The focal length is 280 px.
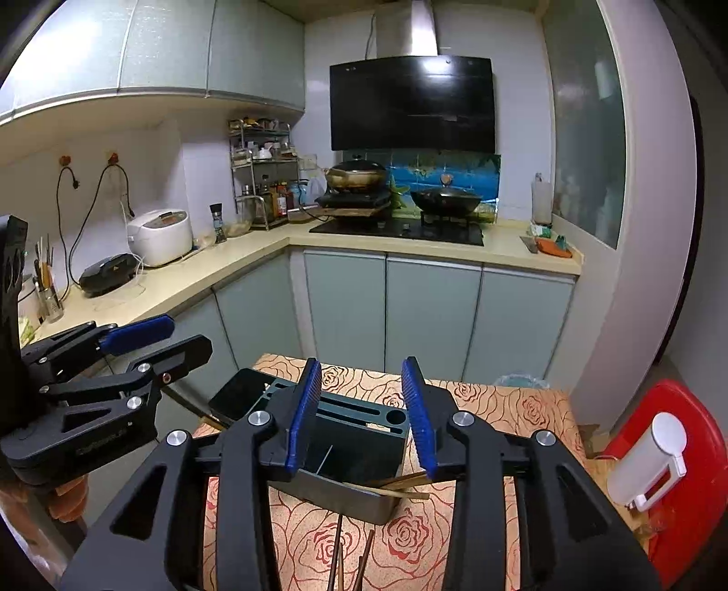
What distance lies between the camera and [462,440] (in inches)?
2.74

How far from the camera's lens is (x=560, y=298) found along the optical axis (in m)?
0.870

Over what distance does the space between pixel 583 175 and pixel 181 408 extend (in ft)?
5.443

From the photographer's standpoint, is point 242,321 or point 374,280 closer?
point 242,321

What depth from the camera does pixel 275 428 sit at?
0.075m

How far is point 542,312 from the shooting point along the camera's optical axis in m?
0.921

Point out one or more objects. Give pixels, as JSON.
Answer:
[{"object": "red stool", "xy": [669, 478]}, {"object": "white dispenser", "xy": [651, 459]}]

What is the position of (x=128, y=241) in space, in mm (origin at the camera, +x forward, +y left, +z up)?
(840, 958, 232)

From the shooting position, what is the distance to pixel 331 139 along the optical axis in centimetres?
133.9

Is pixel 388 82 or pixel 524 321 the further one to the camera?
pixel 388 82

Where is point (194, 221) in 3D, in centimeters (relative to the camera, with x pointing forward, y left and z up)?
(107.9, 75.8, 34.7)

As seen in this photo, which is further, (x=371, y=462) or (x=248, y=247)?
(x=248, y=247)

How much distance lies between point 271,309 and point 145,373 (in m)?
1.095

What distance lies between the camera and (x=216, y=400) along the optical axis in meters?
0.274

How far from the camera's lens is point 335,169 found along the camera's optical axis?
3.762 feet

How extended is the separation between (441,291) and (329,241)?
0.488 metres

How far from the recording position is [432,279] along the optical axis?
103.5cm

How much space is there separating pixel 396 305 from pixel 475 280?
0.335 m
